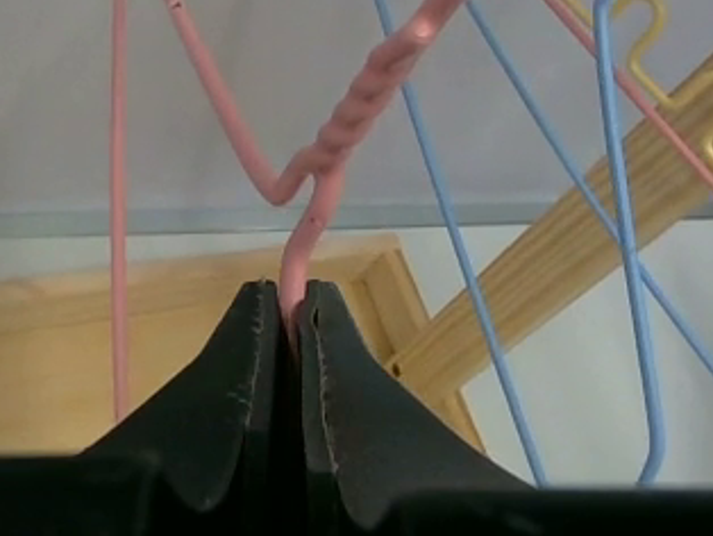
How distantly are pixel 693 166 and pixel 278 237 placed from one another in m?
0.437

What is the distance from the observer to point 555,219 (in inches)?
20.09

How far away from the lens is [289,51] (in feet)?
2.000

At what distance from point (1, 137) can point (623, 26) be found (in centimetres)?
47.1

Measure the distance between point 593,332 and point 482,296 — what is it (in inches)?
10.88

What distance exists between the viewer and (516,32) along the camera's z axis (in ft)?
2.159

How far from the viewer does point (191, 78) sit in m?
0.607

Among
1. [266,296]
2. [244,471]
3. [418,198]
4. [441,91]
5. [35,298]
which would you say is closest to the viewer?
[244,471]

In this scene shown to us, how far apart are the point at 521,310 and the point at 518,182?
0.325 m

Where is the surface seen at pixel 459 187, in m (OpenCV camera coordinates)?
(0.095, -0.076, 0.834)

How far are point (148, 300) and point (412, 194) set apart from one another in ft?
0.909

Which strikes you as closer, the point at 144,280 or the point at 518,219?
the point at 144,280

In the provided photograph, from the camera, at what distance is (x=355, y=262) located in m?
0.722

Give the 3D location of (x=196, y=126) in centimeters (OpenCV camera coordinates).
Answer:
(-12.1, -10.7, 65.5)

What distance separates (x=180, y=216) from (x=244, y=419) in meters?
0.668

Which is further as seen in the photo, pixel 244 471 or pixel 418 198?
pixel 418 198

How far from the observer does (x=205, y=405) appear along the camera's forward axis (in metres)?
0.093

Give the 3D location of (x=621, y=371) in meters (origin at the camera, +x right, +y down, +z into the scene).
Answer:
(0.229, 0.089, 0.804)

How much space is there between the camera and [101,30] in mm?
545

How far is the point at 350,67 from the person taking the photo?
2.109 ft

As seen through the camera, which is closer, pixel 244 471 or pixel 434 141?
pixel 244 471

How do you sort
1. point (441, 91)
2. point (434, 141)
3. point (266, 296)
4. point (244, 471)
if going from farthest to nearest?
point (434, 141), point (441, 91), point (266, 296), point (244, 471)

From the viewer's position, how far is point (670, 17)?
68.7cm
